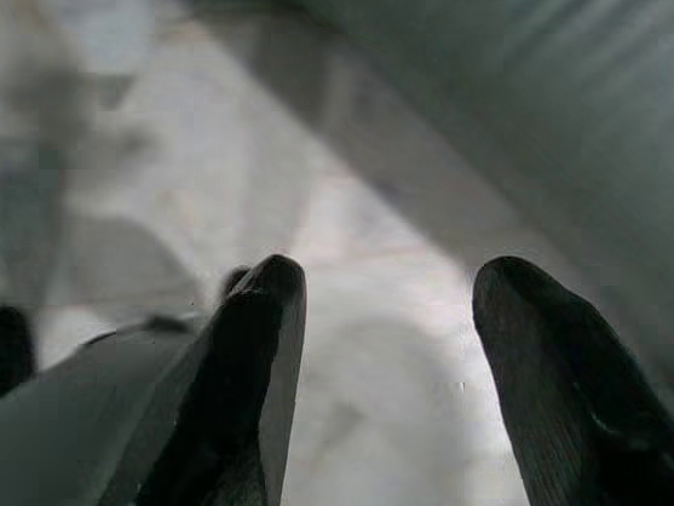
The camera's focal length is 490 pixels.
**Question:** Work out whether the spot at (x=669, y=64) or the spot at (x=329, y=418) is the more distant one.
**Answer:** The spot at (x=329, y=418).

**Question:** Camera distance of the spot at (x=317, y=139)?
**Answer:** 0.64 metres.

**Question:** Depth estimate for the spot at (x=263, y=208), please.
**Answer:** 0.63 metres.

